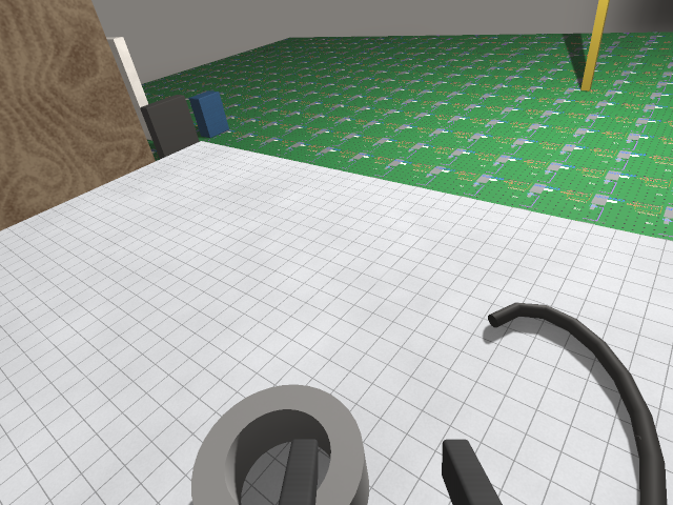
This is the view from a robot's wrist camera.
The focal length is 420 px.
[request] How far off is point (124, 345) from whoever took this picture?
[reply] around 20.0cm
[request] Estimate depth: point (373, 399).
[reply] around 15.9cm
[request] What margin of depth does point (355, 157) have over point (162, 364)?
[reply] around 193.0cm
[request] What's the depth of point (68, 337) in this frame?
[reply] around 21.0cm
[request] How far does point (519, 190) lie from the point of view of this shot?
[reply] around 164.5cm
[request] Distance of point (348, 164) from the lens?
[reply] around 205.5cm
